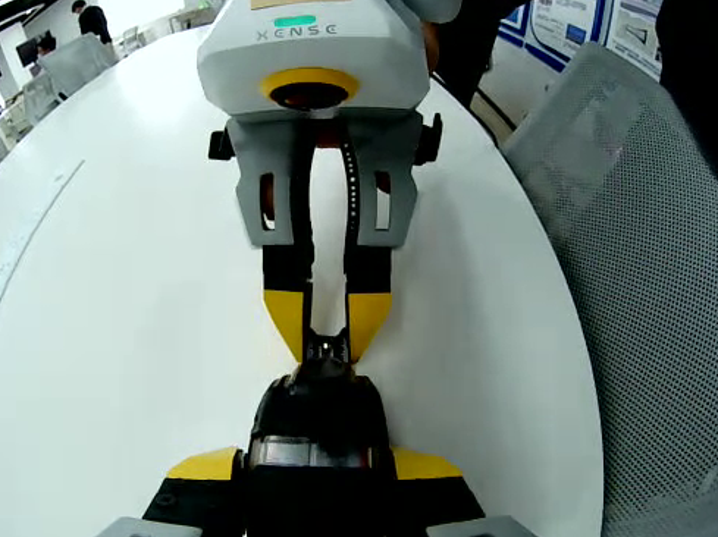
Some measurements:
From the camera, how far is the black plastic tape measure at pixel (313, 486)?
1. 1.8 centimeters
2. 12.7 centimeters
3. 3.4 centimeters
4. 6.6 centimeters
4
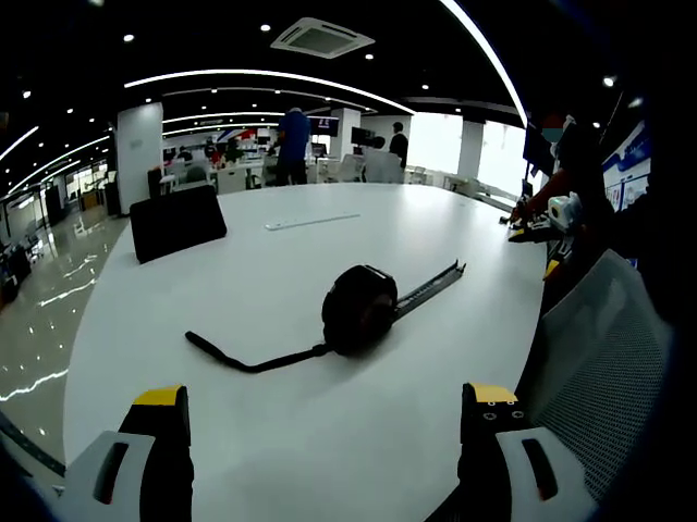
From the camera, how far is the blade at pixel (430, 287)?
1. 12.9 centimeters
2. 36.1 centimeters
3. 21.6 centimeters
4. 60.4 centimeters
2
